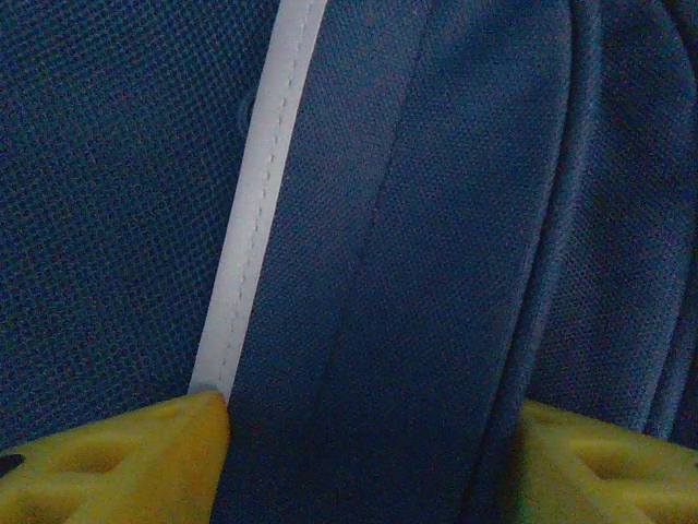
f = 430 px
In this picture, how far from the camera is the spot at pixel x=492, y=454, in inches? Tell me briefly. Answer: Maybe 3.2 inches.
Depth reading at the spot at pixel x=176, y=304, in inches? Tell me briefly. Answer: The camera is 3.7 inches from the spot at pixel x=176, y=304.
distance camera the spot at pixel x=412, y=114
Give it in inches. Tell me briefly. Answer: Around 3.7 inches.
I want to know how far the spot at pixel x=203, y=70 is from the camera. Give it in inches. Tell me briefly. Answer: Around 3.8 inches.
